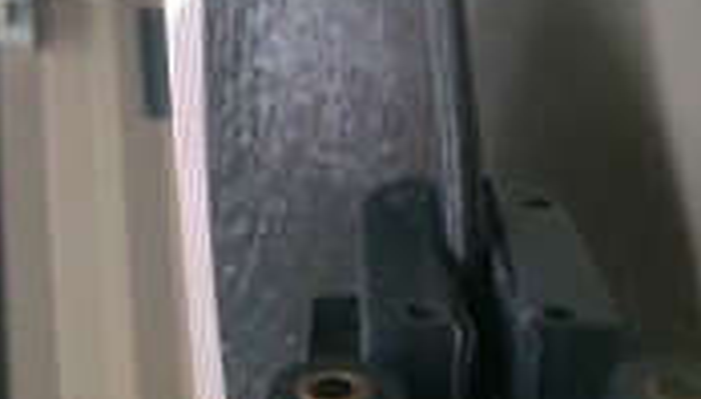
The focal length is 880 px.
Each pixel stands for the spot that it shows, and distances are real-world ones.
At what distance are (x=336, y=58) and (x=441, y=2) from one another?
84 millimetres

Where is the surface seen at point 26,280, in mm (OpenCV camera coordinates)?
(-518, 129, 1403)

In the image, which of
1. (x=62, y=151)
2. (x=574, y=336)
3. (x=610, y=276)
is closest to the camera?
(x=574, y=336)

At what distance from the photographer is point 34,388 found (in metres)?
1.372

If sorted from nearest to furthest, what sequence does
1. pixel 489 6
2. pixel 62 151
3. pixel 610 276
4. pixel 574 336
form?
pixel 574 336
pixel 610 276
pixel 489 6
pixel 62 151

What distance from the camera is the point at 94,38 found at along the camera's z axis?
1538 millimetres

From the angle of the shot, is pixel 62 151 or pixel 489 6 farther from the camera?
pixel 62 151

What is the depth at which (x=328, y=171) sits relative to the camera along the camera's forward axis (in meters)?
0.186

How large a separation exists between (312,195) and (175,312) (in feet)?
4.397

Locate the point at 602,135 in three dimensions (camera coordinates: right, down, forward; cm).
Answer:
(5.1, -1.3, 17.7)

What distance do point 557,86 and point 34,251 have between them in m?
1.353

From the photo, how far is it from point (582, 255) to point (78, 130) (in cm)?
148.6

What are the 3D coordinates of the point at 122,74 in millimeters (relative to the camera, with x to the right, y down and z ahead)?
(-401, -220, 1544)

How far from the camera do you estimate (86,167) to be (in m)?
1.483

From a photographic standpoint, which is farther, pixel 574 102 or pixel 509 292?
pixel 574 102

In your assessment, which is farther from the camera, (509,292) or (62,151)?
(62,151)

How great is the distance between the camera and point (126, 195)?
1.500 m

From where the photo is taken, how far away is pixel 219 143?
10.07 inches

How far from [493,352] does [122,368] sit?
1426mm

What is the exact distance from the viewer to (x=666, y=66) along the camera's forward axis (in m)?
0.160

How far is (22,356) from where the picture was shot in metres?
1.376

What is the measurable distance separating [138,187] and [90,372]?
1.054ft

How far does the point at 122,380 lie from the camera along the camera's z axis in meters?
1.431
